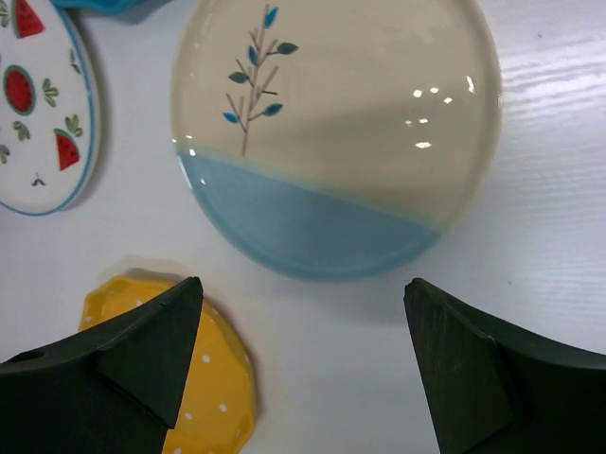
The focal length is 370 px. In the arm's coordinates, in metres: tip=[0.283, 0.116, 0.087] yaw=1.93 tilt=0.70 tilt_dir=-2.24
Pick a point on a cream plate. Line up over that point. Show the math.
Cream plate: pixel (335, 123)
Where the gripper would land: (366, 226)
Error right in the image: about -0.021 m
Error up in the image: about 0.063 m
Image right, in the arm's axes = (cos(yaw), sin(yaw)) = (cos(1.93), sin(1.93)) = (-0.352, 0.936)
Image up, in the arm's axes = (-sin(yaw), cos(yaw)) = (-0.936, -0.352)
Move = error right * image right + error up * image up = -0.021 * (-0.352, 0.936) + 0.063 * (-0.936, -0.352) = (-0.052, -0.042) m
Target = tip + move = (0.283, 0.116) + (-0.052, -0.042) = (0.231, 0.074) m
Distance to move = sqrt((-0.052)^2 + (-0.042)^2) = 0.067 m
Lined up before moving (within 0.02 m)? 0.067 >= 0.02, so no
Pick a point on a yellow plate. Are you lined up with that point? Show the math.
Yellow plate: pixel (215, 425)
Where the gripper would land: (366, 226)
Error right in the image: about -0.136 m
Error up in the image: about -0.204 m
Image right, in the arm's axes = (cos(yaw), sin(yaw)) = (cos(1.93), sin(1.93)) = (-0.352, 0.936)
Image up, in the arm's axes = (-sin(yaw), cos(yaw)) = (-0.936, -0.352)
Move = error right * image right + error up * image up = -0.136 * (-0.352, 0.936) + (-0.204) * (-0.936, -0.352) = (0.239, -0.055) m
Target = tip + move = (0.283, 0.116) + (0.239, -0.055) = (0.522, 0.061) m
Distance to move = sqrt(0.239^2 + (-0.055)^2) = 0.245 m
Lined up (within 0.02 m)? 0.245 >= 0.02, so no
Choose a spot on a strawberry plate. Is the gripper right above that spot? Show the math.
Strawberry plate: pixel (49, 101)
Where the gripper would land: (366, 226)
Error right in the image: about -0.272 m
Error up in the image: about 0.084 m
Image right, in the arm's axes = (cos(yaw), sin(yaw)) = (cos(1.93), sin(1.93)) = (-0.352, 0.936)
Image up, in the arm's axes = (-sin(yaw), cos(yaw)) = (-0.936, -0.352)
Move = error right * image right + error up * image up = -0.272 * (-0.352, 0.936) + 0.084 * (-0.936, -0.352) = (0.017, -0.284) m
Target = tip + move = (0.283, 0.116) + (0.017, -0.284) = (0.300, -0.168) m
Distance to move = sqrt(0.017^2 + (-0.284)^2) = 0.285 m
Lined up (within 0.02 m)? 0.285 >= 0.02, so no
